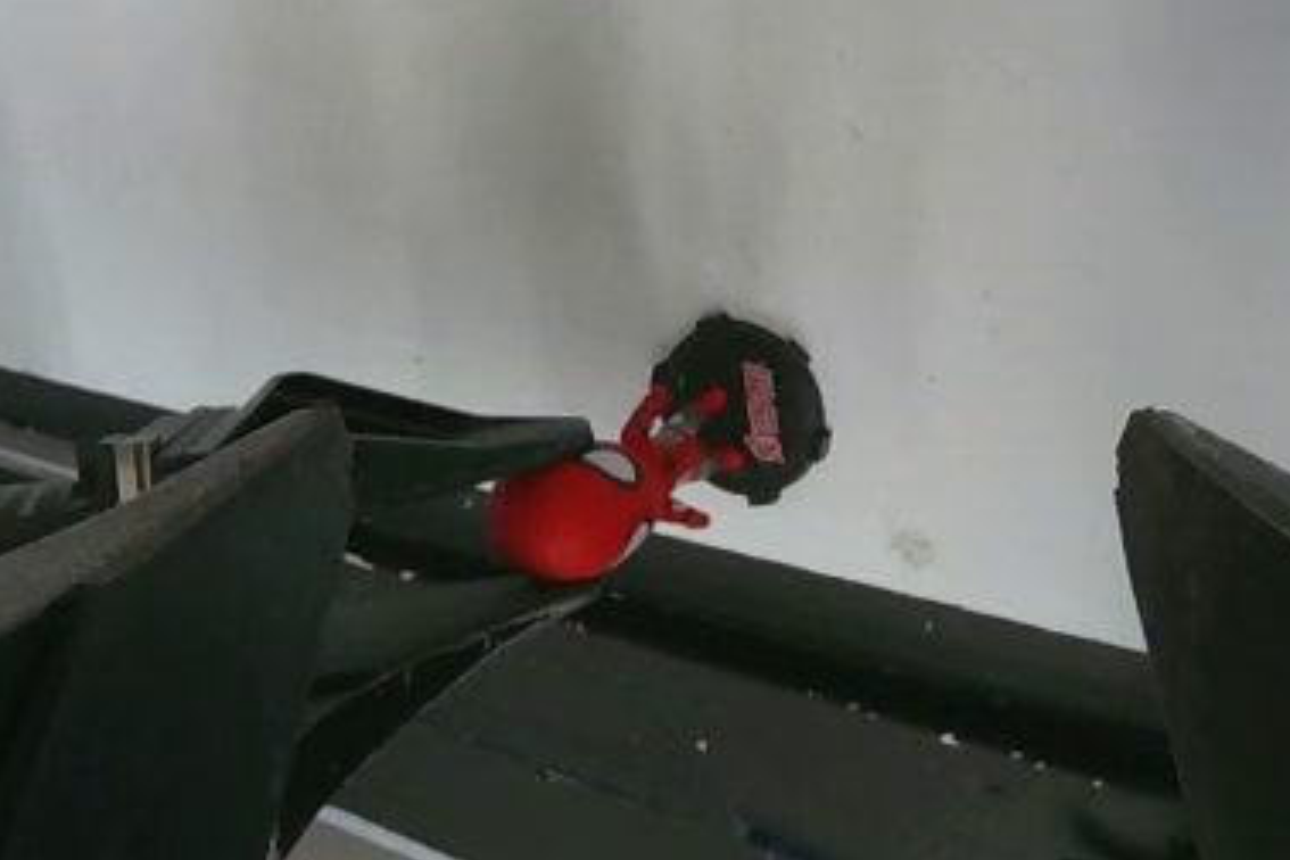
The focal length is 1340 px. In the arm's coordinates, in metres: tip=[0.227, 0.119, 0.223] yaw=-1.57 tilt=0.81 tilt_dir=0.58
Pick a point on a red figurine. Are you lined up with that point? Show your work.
Red figurine: at (581, 513)
Where the gripper would land if it went straight down: (1168, 166)
Offset right in the image ≈ -0.117 m
Offset up in the image ≈ -0.083 m
Image right, in the arm's axes = (cos(yaw), sin(yaw)) = (cos(-1.57), sin(-1.57)) = (0.001, -1.000)
Image up, in the arm's axes = (-sin(yaw), cos(yaw)) = (1.000, 0.001)
Move = offset right × image right + offset up × image up = -0.117 × (0.001, -1.000) + (-0.083) × (1.000, 0.001) = (-0.083, 0.117) m
Target = tip + move = (0.227, 0.119) + (-0.083, 0.117) = (0.144, 0.236) m
Distance to move = √((-0.083)² + 0.117²) = 0.143 m
Lined up (within 0.02 m)? 0.143 ≥ 0.02, so no
